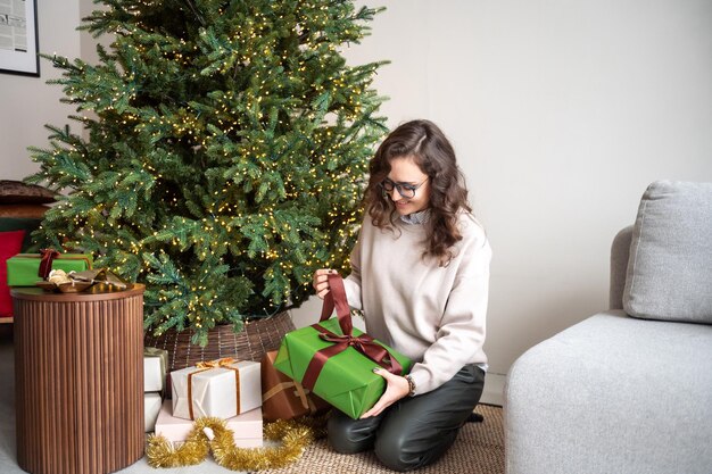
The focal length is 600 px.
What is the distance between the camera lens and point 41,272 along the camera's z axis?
1.74 m

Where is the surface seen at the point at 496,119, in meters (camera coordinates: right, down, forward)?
(0.61, -0.51, 2.60)

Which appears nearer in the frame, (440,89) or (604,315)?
(604,315)

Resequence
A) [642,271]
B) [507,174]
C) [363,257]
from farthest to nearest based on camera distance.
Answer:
1. [507,174]
2. [363,257]
3. [642,271]

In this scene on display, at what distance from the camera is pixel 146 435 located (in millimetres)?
1961

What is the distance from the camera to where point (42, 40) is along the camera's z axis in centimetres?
371

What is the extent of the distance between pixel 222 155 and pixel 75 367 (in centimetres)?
85

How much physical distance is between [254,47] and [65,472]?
4.77 feet

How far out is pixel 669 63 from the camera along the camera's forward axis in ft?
7.54

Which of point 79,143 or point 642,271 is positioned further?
point 79,143

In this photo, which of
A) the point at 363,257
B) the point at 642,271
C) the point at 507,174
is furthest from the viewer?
the point at 507,174

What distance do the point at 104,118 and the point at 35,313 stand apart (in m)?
0.90

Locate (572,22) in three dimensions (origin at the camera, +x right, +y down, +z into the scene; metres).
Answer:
(0.88, -0.87, 2.45)

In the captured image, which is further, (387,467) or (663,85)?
(663,85)

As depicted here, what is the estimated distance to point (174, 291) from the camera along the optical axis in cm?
203

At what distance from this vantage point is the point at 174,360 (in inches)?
89.0

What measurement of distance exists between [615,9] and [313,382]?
73.4 inches

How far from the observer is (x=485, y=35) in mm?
2605

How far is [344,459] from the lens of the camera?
6.08 feet

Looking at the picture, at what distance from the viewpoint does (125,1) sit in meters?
2.27

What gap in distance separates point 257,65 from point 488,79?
41.3 inches

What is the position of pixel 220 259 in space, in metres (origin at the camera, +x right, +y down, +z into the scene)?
(-0.48, 0.08, 2.12)

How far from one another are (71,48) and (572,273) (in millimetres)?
3328
